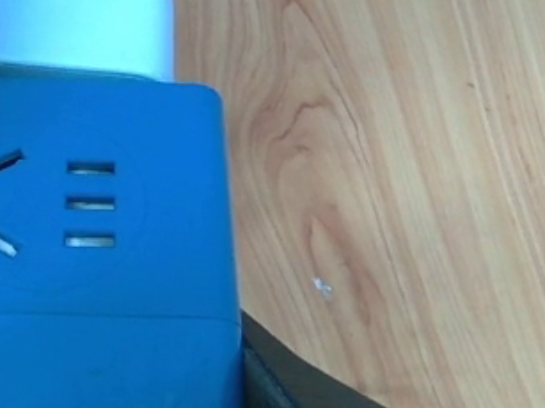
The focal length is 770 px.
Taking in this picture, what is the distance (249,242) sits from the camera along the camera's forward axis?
1.005 feet

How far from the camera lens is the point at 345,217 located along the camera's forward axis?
31.2cm

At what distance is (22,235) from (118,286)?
17 mm

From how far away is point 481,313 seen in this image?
325 millimetres

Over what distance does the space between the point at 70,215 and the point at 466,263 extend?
232mm

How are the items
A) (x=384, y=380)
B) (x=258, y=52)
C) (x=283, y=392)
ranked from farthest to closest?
(x=384, y=380) → (x=258, y=52) → (x=283, y=392)

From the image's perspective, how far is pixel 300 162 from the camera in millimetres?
307

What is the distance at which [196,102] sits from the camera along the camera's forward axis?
132 millimetres

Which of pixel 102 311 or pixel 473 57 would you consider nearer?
pixel 102 311

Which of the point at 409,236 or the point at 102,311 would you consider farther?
the point at 409,236

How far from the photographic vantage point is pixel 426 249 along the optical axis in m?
0.32

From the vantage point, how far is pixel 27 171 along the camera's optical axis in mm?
117

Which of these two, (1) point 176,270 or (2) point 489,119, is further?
(2) point 489,119

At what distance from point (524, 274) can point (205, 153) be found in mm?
227

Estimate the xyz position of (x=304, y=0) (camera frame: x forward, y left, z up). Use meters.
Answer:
(0.302, -0.011, 0.077)

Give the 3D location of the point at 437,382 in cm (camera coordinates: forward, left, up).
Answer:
(32.4, -6.2, -7.0)

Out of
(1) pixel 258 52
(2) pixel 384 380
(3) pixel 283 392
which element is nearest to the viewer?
(3) pixel 283 392

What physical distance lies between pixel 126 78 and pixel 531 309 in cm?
23.7

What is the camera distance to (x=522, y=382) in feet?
1.08

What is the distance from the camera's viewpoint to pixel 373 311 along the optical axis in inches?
12.49

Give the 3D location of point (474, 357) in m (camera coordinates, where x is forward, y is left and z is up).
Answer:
(0.326, -0.076, -0.060)

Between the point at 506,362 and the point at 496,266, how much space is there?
38 millimetres

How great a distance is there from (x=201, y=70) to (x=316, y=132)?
50mm
